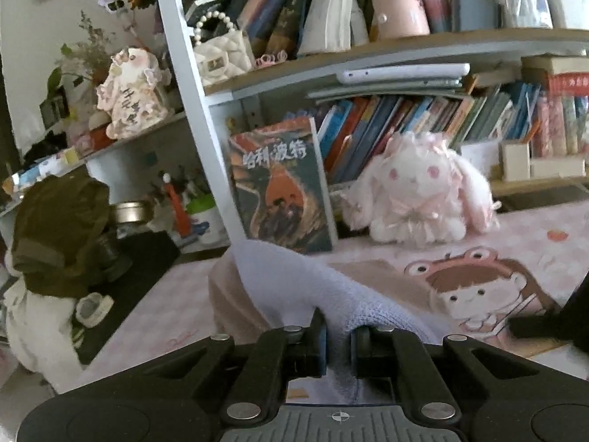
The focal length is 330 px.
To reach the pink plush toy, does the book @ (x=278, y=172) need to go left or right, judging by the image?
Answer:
right
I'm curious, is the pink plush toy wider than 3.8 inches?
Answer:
yes
